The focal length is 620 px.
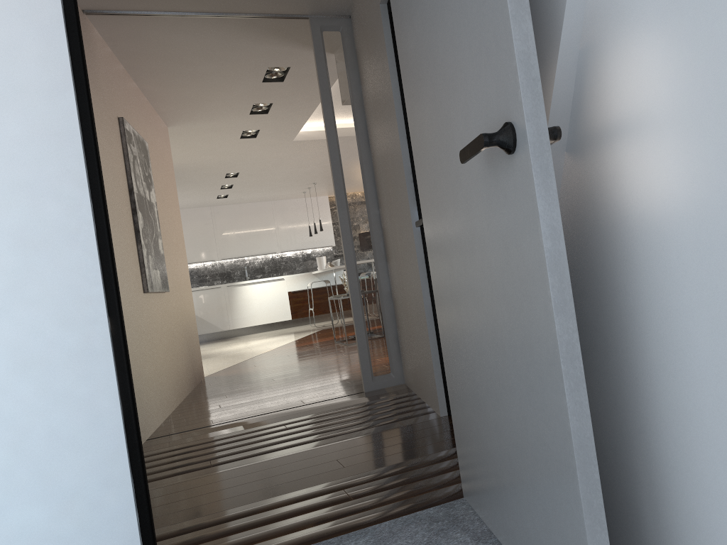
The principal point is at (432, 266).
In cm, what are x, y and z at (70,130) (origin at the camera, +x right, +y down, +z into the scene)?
(-92, -35, 159)

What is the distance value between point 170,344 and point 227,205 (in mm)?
7695

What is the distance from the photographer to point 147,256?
4215 millimetres

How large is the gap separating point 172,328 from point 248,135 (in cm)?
286

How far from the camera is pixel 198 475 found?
2.72 meters

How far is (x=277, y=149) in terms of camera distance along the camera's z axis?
25.8 feet

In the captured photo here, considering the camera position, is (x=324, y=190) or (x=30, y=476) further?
(x=324, y=190)

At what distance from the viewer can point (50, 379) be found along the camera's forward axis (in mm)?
1544

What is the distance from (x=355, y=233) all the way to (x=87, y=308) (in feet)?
8.57

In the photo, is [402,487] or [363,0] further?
[363,0]

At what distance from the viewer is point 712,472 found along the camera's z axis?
100 cm

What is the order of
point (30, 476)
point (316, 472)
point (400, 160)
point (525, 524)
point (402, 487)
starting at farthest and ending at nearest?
point (400, 160) > point (316, 472) > point (402, 487) > point (30, 476) > point (525, 524)

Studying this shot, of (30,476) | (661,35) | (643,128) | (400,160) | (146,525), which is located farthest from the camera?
(400,160)

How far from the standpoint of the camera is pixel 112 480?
1582 millimetres

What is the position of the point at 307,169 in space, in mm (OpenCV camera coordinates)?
(-1898, -1474, 9481)

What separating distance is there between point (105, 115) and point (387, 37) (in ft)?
6.14

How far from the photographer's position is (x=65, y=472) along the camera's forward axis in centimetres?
154

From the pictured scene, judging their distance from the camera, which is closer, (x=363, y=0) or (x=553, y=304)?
(x=553, y=304)

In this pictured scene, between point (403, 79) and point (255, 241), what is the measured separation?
10.7 metres

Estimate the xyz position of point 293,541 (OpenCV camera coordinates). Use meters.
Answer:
(-0.41, 0.82, 1.86)

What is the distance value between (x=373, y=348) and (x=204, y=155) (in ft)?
15.1

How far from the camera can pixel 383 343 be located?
418 cm

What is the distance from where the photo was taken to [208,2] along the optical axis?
12.2 feet
